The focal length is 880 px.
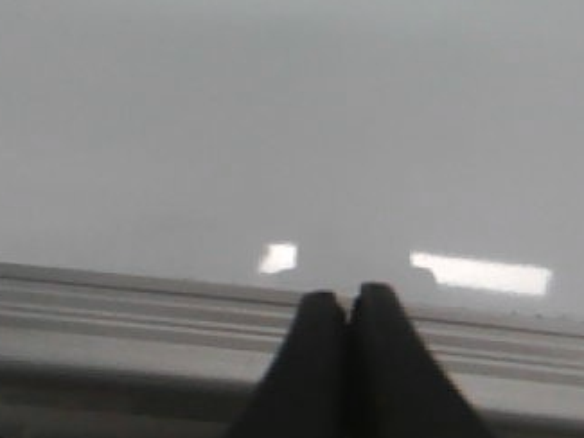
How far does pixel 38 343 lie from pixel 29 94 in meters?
0.049

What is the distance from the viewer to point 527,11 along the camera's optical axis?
171mm

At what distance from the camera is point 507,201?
177mm

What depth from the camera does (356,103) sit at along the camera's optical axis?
17.7 cm

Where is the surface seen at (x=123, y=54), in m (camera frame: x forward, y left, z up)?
(0.179, 0.034, 0.033)

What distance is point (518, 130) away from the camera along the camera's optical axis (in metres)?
0.175

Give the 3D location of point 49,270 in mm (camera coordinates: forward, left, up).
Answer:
(185, 49, -10)

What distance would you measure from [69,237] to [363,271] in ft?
0.198

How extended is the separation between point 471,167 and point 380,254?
0.026 meters

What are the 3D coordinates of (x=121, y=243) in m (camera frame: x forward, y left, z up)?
(0.185, 0.035, -0.005)

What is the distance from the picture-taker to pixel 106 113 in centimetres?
18.1

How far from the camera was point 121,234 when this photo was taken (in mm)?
184

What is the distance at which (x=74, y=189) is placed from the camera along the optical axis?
184 mm

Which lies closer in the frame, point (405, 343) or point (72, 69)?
point (405, 343)

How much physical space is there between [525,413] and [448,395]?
83 millimetres

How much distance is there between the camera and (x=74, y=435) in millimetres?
315

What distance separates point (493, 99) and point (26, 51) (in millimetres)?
95

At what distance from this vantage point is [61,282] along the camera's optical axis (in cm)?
18.3

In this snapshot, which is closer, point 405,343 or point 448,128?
point 405,343

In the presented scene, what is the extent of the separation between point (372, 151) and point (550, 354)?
0.052 meters
